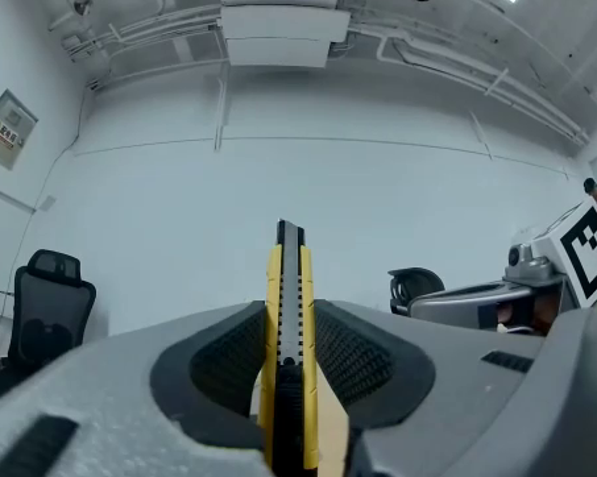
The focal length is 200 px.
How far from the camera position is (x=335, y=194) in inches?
49.97

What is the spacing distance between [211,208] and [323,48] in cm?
155.2

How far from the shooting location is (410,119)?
1.479m

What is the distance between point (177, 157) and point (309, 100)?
3.923 ft

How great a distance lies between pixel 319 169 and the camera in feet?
4.281

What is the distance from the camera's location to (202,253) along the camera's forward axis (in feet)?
3.725

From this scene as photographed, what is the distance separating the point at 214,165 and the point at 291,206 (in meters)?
0.635

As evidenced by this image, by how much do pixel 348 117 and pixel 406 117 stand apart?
0.580 m

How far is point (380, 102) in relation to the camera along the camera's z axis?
4.929 ft

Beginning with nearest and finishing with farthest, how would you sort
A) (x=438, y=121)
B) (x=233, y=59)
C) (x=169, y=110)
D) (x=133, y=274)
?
1. (x=133, y=274)
2. (x=233, y=59)
3. (x=169, y=110)
4. (x=438, y=121)

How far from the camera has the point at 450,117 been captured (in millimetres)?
1537

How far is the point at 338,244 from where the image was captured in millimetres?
1196

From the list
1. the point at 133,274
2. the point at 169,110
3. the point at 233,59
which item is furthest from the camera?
the point at 169,110

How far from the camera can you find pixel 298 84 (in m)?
1.499

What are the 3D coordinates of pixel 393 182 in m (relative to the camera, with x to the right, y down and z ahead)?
(0.684, -0.383, 1.315)

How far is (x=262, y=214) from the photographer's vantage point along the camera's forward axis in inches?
47.76

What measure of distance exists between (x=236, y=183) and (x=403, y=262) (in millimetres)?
1193

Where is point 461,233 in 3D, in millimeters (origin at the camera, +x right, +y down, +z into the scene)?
(1199, 7, 1256)

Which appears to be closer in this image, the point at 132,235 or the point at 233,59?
the point at 132,235

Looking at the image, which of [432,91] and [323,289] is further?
[432,91]

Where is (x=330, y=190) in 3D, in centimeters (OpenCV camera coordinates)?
(21.1, -31.3, 127.4)

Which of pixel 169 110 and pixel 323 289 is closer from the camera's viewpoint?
pixel 323 289

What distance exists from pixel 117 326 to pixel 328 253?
1.432 m
